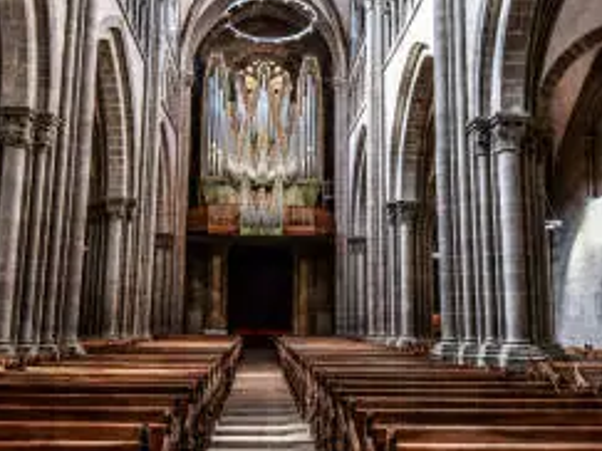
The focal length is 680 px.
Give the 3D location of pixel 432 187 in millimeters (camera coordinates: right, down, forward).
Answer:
(4552, -1340, 24158)

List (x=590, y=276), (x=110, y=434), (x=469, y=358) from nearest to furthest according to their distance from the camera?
(x=110, y=434)
(x=469, y=358)
(x=590, y=276)

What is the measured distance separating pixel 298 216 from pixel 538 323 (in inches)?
653

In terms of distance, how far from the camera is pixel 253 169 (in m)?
27.8

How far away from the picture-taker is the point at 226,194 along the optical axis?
1090 inches

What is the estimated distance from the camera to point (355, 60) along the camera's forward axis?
26.0 m

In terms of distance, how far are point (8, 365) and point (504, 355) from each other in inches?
284

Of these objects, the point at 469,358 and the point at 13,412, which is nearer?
the point at 13,412

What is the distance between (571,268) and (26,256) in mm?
15545

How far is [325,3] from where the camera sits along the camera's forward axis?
2758cm

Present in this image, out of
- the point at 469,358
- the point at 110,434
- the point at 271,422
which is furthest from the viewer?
the point at 469,358

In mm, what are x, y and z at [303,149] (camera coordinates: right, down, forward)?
(54, -3108, 28201)

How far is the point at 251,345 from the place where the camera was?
29151mm

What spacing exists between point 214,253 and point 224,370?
57.7 feet

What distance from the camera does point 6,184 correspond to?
10.3 metres

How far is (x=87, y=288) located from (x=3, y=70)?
13361 millimetres

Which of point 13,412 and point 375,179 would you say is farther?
point 375,179

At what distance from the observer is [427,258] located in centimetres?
2161

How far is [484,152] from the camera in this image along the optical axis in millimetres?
11573

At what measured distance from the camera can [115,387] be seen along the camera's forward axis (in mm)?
5826

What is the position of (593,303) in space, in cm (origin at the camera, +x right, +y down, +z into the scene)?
(795, 214, 1905)

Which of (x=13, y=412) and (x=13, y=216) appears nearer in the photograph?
(x=13, y=412)

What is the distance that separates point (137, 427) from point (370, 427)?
137 centimetres
